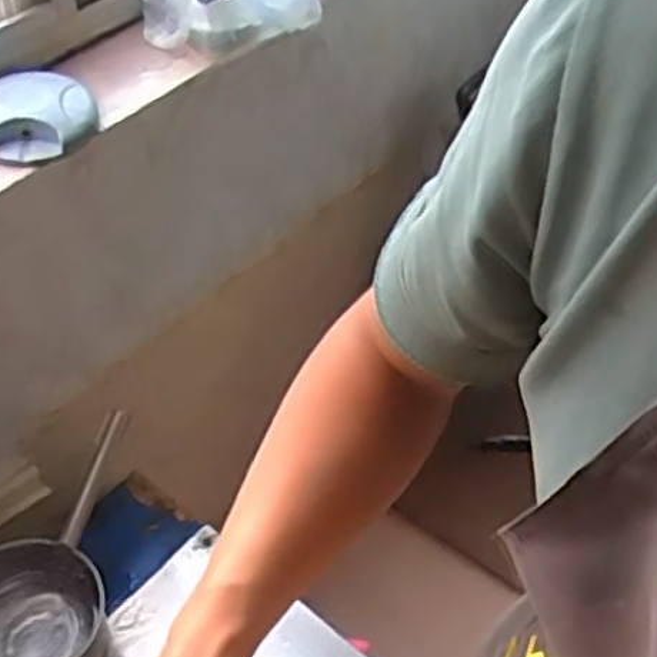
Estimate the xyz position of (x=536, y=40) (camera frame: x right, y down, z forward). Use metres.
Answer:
(0.068, -0.093, 0.309)

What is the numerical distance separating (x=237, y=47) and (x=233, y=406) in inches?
21.15

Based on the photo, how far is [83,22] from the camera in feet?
3.086

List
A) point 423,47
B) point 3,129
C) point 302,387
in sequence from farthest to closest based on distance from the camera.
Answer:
point 423,47 > point 3,129 > point 302,387

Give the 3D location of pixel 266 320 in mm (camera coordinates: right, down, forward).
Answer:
(-89, -9, 1291)

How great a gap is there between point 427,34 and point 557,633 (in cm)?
106.2

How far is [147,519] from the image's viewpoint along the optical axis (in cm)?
104.8

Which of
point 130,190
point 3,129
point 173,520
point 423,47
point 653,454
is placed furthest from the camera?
point 423,47

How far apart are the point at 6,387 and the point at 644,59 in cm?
78.7

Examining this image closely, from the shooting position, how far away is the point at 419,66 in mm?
1294

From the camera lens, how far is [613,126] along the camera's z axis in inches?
11.14

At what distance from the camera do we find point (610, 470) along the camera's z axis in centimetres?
29.0

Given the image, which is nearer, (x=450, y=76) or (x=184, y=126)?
(x=184, y=126)

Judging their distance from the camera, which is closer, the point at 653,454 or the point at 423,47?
the point at 653,454

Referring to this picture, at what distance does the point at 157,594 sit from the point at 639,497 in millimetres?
808

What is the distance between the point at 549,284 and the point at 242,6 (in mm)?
697

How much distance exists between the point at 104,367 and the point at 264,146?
32.3 cm

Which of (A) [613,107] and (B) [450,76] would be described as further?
(B) [450,76]

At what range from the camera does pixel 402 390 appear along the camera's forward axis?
0.508 m

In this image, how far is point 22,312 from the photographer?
2.927 ft

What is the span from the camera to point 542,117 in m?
0.300

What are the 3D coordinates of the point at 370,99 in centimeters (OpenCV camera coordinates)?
(5.5, -30.0, 123.5)

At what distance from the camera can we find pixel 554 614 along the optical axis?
33.7cm
